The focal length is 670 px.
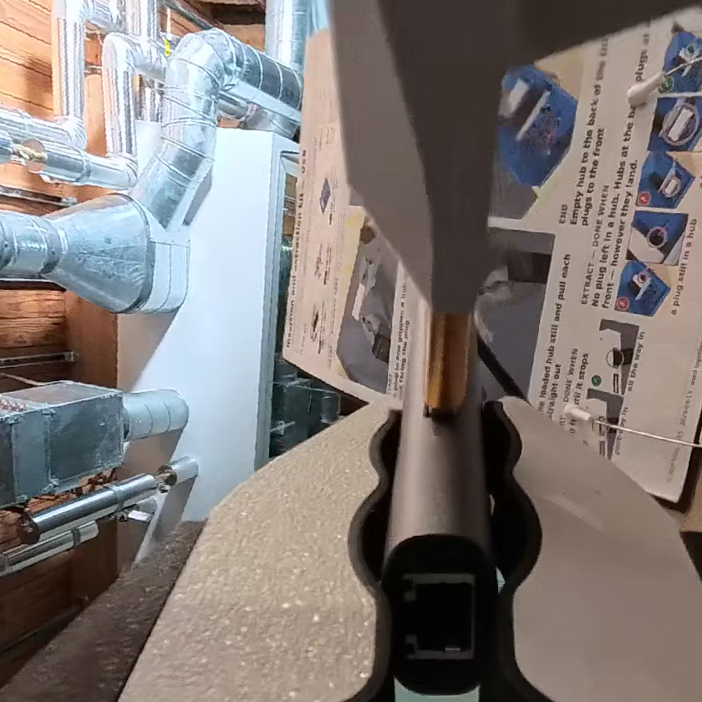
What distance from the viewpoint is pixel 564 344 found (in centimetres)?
40.4

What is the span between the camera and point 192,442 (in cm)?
330.3

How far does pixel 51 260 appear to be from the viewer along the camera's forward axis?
2.615m

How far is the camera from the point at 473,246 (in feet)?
0.266

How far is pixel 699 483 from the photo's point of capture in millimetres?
344

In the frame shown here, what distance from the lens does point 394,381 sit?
0.498 metres

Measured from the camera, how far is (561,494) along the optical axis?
0.312 feet

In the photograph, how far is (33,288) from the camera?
11.013ft

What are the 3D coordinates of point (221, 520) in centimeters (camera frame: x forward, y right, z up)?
(9.5, -1.7, -2.5)

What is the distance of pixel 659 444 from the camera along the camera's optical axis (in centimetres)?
35.7
